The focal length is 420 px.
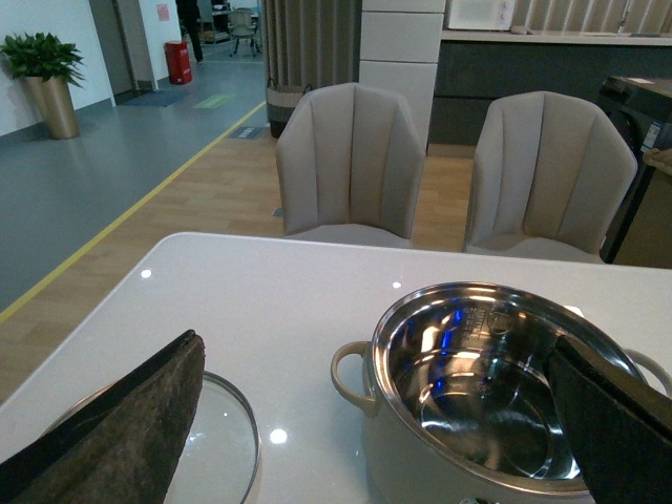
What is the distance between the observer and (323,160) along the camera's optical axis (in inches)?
56.68

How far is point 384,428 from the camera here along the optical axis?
35.7 centimetres

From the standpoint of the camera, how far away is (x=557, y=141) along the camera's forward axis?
1.281 m

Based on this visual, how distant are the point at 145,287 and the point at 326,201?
89.3cm

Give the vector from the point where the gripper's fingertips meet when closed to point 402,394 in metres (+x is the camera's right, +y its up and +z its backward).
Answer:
(0.061, -0.119, -0.331)

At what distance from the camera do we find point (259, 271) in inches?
30.22

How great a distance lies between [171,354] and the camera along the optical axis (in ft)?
0.283

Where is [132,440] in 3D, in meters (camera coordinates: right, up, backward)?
(-0.034, -0.031, -0.070)

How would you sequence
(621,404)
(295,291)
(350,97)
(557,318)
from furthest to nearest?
1. (350,97)
2. (295,291)
3. (557,318)
4. (621,404)

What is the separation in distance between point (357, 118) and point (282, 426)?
1.116 meters

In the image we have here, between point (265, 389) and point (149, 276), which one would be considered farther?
point (149, 276)

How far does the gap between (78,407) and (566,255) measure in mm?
1417

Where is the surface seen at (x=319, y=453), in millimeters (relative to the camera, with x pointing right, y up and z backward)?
(-16, -213, -456)

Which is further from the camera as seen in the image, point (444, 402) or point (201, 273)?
point (201, 273)

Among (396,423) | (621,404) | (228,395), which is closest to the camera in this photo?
(621,404)

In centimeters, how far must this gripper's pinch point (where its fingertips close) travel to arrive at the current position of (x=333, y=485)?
38.6

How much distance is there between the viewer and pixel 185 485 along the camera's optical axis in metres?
0.420

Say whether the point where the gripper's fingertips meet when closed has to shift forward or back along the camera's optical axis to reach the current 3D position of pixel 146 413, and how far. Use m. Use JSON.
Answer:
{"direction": "back", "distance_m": 0.028}

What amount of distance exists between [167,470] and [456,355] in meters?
0.428

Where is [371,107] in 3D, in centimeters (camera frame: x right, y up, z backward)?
(11.6, 47.9, -133.2)

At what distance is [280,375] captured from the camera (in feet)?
1.811

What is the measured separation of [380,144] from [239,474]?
1149mm

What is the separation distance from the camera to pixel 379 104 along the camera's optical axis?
131.7 centimetres

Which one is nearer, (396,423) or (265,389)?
(396,423)

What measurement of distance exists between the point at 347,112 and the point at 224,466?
1.176 metres

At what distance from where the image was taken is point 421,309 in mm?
446

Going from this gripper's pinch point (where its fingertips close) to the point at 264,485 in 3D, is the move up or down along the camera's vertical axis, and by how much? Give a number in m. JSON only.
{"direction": "down", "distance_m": 0.210}
